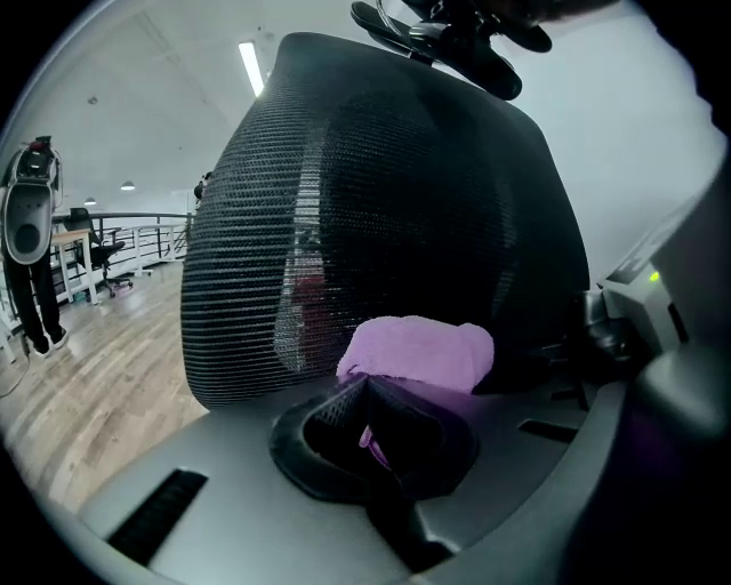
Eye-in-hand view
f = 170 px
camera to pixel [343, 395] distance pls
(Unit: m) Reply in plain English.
About 0.08 meters from the camera.
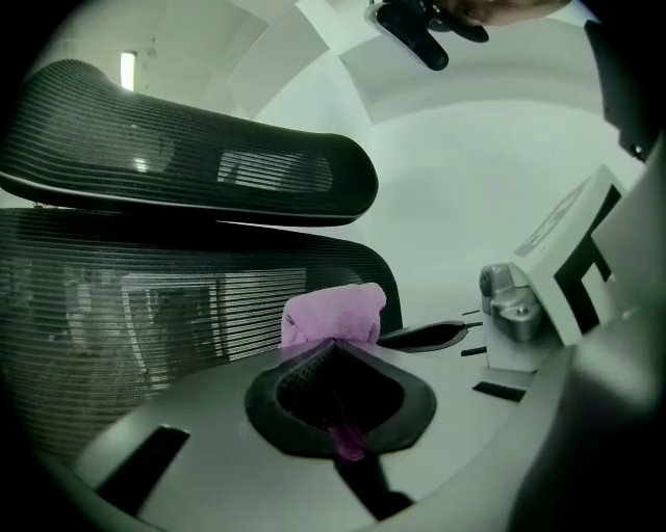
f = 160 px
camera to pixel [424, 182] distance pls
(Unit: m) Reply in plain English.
About 0.30 meters from the camera.
